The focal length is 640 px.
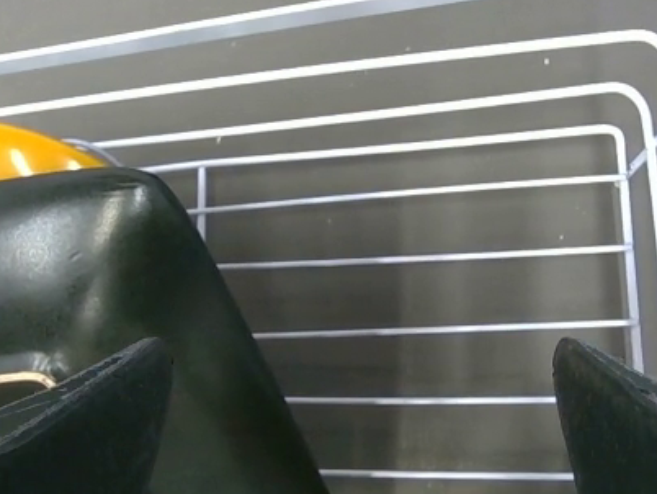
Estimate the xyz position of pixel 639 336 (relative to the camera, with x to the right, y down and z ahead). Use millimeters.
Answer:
(132, 38, 261)

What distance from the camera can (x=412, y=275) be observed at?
0.297 m

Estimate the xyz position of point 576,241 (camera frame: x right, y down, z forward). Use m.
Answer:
(0.110, -0.003, 0.276)

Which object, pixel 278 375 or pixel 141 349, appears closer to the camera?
pixel 141 349

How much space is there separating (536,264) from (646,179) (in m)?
0.060

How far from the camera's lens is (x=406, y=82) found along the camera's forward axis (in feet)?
1.031

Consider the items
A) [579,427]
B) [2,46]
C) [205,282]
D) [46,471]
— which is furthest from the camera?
[2,46]

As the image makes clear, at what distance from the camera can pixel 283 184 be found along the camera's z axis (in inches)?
12.83

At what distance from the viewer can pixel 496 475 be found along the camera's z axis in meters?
0.269

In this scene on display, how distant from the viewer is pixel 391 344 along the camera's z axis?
29.4cm

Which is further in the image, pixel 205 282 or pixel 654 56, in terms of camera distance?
pixel 654 56

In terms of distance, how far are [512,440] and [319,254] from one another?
0.406 ft

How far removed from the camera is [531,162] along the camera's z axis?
0.946 ft

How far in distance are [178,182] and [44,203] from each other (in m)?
0.170

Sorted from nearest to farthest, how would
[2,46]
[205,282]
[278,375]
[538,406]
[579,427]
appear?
[579,427] < [205,282] < [538,406] < [278,375] < [2,46]

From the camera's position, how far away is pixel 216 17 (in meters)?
0.356

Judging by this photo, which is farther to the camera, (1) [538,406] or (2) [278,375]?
(2) [278,375]

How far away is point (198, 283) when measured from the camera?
0.581ft

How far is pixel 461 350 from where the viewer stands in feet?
0.930

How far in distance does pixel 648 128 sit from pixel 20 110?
1.118ft

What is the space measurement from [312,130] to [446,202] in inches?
3.10

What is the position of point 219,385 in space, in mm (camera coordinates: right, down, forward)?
(-30, 39, 181)

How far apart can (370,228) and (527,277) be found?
0.077 metres
